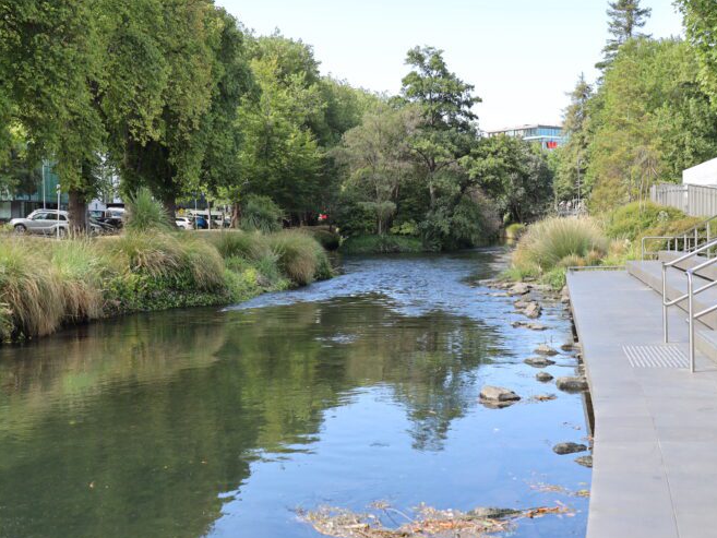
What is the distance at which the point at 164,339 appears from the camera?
48.3 feet

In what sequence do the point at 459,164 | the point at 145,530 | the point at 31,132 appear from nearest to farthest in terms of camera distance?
the point at 145,530, the point at 31,132, the point at 459,164

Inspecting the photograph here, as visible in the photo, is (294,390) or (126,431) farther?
(294,390)

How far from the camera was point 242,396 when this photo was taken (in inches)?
390

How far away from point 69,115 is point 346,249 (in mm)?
30495

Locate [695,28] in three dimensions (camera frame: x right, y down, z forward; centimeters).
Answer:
(656, -468, 1617)

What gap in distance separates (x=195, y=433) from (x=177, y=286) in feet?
42.0

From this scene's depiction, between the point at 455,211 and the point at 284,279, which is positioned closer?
the point at 284,279

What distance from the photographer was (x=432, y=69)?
2107 inches

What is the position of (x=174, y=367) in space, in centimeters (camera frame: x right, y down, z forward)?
(-267, 142, 1191)

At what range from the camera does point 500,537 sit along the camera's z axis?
538cm

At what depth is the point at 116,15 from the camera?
76.6 feet

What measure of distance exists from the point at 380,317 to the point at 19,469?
11536mm

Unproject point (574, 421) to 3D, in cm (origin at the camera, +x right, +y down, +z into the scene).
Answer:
(214, 151, 830)

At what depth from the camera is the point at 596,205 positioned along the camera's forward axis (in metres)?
49.4

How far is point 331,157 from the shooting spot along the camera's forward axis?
51.0 metres

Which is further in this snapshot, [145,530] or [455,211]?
[455,211]

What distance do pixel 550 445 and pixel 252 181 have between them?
39.5 m

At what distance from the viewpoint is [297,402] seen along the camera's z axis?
9.63 metres

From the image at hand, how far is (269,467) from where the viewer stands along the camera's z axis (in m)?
7.10

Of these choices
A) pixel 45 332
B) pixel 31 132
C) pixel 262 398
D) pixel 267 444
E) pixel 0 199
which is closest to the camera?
pixel 267 444

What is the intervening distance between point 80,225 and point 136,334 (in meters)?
12.5

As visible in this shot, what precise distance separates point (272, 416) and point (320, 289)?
16.4 metres
